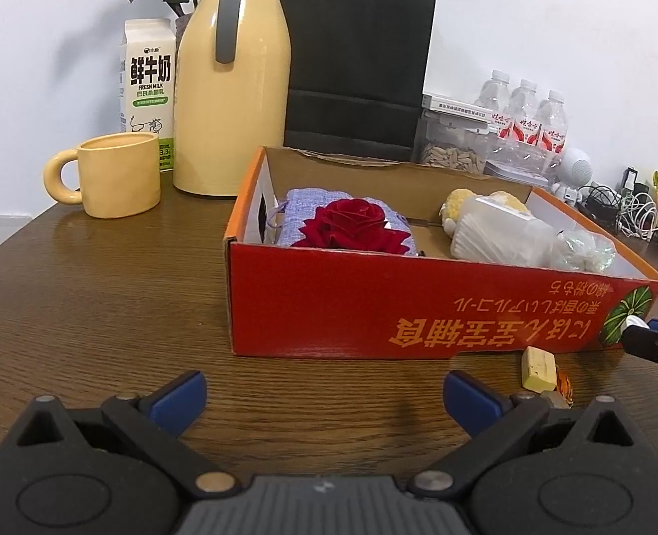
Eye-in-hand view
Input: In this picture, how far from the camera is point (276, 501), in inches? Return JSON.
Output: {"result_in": 2.1}
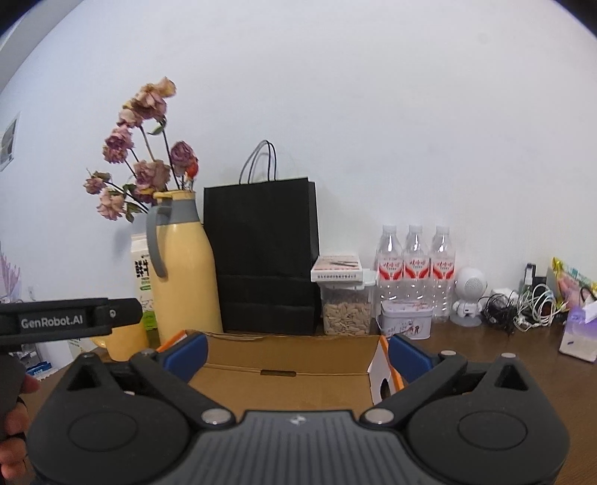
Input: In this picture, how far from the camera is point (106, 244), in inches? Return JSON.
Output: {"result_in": 31.6}
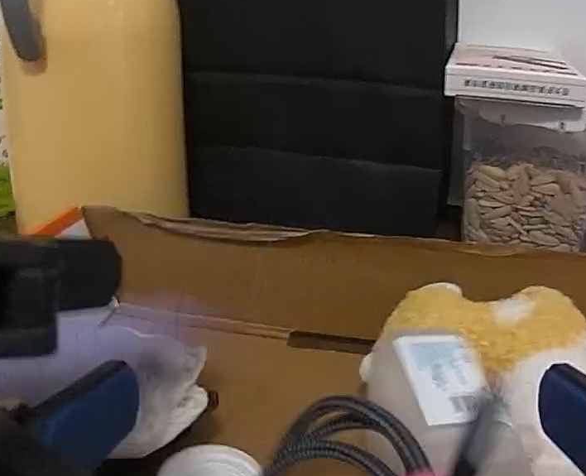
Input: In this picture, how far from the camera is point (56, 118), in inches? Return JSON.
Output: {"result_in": 15.1}
